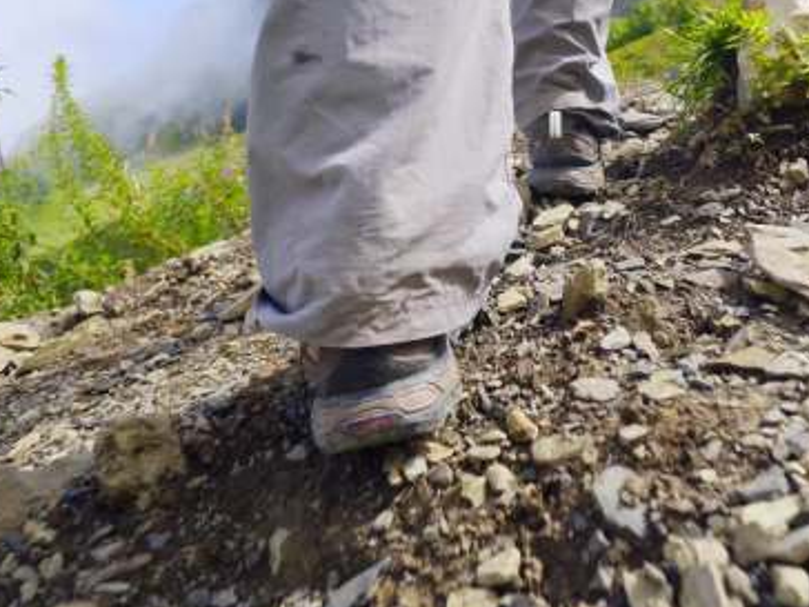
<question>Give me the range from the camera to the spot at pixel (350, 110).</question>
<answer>63.7 cm</answer>
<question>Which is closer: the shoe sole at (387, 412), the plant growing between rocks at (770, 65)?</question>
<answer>the shoe sole</answer>
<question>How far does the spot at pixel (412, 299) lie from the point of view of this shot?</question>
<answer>65.9 cm</answer>
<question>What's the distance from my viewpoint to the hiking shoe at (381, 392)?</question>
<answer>65.7 cm</answer>
